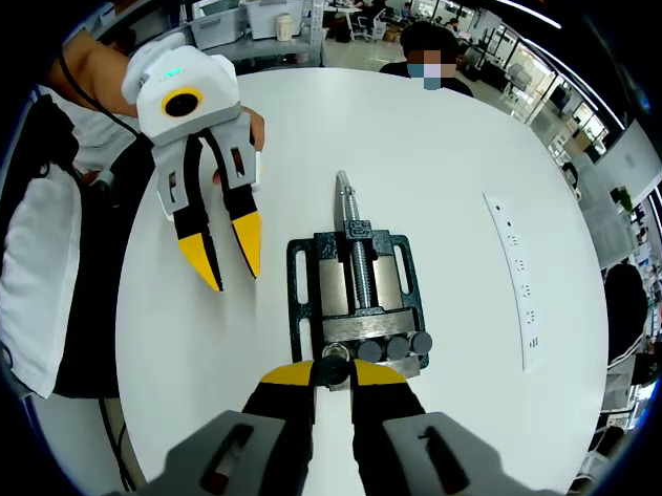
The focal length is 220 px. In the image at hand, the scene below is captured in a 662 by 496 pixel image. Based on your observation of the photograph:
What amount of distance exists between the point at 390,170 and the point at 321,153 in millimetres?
103

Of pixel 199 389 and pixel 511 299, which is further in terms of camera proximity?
pixel 511 299

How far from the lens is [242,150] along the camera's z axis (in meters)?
0.140

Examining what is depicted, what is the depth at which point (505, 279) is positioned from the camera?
246 millimetres

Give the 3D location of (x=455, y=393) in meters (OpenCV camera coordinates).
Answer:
(0.144, 0.166, 0.184)

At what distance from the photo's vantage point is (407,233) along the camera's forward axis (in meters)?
0.260

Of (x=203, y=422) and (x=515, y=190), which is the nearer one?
(x=203, y=422)

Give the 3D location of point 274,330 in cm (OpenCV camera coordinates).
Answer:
(-5.7, 8.2, 20.5)

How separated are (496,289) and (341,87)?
493 mm

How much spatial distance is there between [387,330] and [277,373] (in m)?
0.111

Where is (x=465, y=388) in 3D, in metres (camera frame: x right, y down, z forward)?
(0.158, 0.163, 0.186)

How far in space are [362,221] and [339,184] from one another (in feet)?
0.313

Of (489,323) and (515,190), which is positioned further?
(515,190)

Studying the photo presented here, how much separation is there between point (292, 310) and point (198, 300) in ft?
0.353

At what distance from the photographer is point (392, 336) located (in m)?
0.170

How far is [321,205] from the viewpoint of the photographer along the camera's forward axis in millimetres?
267

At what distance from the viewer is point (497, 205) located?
0.985ft

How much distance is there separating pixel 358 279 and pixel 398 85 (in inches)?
21.02

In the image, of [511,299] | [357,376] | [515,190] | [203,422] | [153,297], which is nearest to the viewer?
[357,376]

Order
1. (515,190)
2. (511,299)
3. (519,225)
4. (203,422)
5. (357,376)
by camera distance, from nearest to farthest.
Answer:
1. (357,376)
2. (203,422)
3. (511,299)
4. (519,225)
5. (515,190)

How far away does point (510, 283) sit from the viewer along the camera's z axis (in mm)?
244

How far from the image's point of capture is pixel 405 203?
0.278 meters

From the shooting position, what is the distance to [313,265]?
0.227 metres
